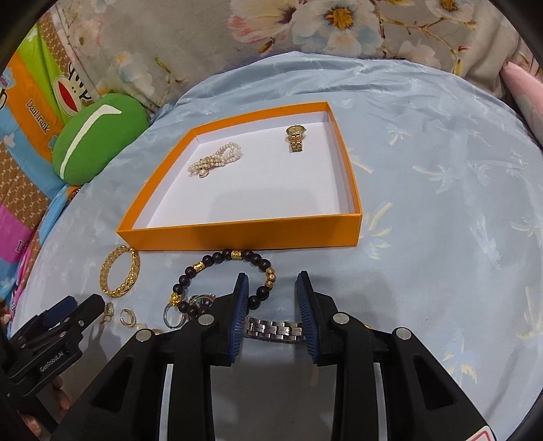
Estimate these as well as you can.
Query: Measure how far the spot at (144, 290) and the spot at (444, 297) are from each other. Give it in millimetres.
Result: 225
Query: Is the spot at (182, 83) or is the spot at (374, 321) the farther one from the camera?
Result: spot at (182, 83)
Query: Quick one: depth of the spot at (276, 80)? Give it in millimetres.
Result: 364
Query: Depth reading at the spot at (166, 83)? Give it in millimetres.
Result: 455
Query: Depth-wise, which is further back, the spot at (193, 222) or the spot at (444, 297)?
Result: spot at (193, 222)
